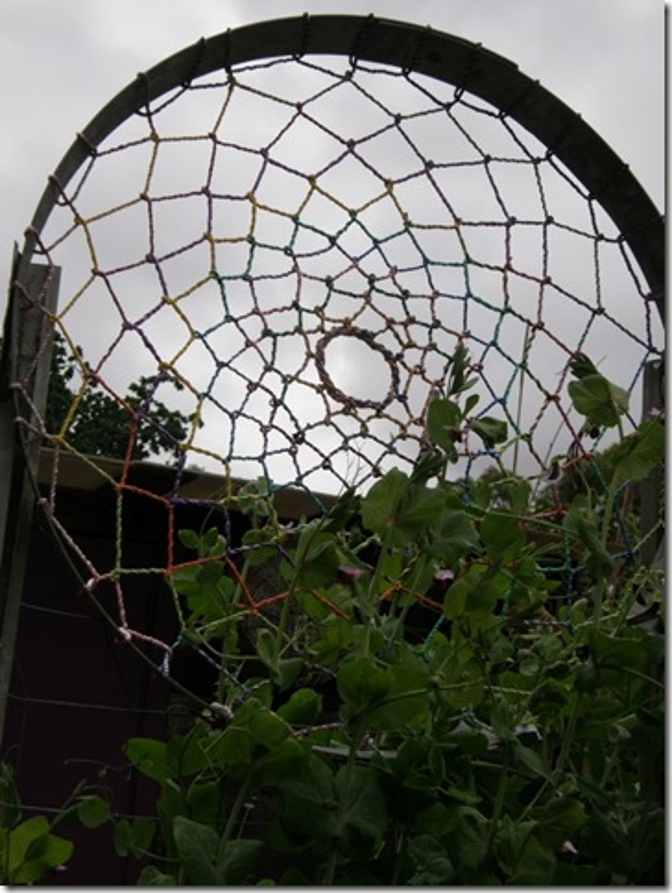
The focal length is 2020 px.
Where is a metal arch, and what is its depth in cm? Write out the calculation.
Location: (418, 59)
Opposite edges: (141, 76), (645, 192)
Apparent size = sqrt((645 - 141)**2 + (192 - 76)**2) = 517 px
True size ~ 75.0 cm
Distance = focal length * true size / apparent size = 2020 * 75.0 / 517 = 293.0 cm
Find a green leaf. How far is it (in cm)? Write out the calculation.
Location: (360, 809)
Opposite edges: (357, 766), (364, 851)
Apparent size = sqrt((364 - 357)**2 + (851 - 766)**2) = 85 px
True size ~ 9.1 cm
Distance = focal length * true size / apparent size = 2020 * 9.1 / 85 = 216.3 cm
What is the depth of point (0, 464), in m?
2.501
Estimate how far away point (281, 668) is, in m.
2.255
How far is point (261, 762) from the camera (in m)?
2.156
